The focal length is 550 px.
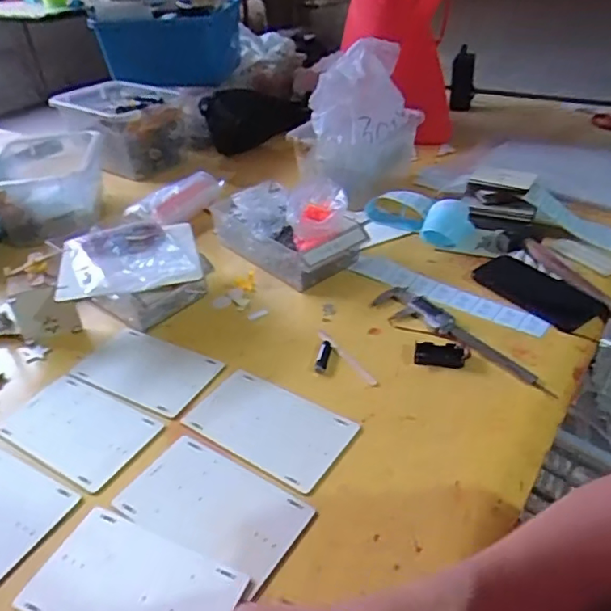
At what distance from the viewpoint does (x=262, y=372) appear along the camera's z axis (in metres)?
0.680

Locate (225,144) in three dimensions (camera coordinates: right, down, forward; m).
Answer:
(-0.198, -0.401, 1.375)

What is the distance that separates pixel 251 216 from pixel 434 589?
66.0cm

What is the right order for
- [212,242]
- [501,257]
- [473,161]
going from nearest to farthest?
1. [501,257]
2. [212,242]
3. [473,161]

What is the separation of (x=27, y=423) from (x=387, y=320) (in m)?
0.455

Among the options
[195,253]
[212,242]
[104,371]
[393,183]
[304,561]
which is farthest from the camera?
[393,183]

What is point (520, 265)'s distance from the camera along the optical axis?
0.823 m

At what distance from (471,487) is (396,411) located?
0.113 meters

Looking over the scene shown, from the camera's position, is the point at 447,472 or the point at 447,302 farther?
the point at 447,302

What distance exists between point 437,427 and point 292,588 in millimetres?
223

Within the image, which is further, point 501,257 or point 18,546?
point 501,257

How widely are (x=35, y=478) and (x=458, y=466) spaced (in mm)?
423

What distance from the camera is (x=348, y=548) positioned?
478mm

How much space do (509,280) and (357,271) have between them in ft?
0.732

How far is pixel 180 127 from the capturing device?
1254mm

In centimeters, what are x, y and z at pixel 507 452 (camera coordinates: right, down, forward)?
(20.3, 14.8, 55.6)

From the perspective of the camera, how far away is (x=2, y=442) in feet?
1.972

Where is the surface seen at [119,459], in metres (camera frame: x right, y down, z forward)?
(-0.192, 0.159, 0.570)

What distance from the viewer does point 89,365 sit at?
696 mm

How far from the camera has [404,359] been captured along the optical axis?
0.676 meters

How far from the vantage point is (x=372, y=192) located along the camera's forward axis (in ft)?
3.577

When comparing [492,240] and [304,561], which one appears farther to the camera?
[492,240]

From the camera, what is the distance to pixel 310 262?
76.6 centimetres
